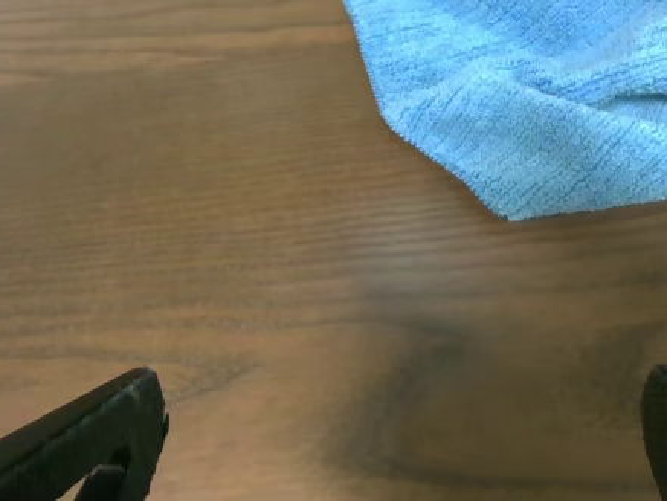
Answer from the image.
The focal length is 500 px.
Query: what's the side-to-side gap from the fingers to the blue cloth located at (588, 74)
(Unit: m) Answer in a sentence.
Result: The off-center distance of the blue cloth located at (588, 74) from the gripper centerline is 0.084 m to the right.
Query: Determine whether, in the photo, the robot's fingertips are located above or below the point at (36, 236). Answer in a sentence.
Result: In the photo, the robot's fingertips are below the point at (36, 236).
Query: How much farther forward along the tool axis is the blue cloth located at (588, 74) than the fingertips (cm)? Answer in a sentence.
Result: In the pointing direction, the distance still to close between the jaws and the blue cloth located at (588, 74) is 15.3 cm.
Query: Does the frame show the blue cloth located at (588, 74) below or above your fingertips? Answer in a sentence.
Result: The blue cloth located at (588, 74) appears above the fingertips in the frame.
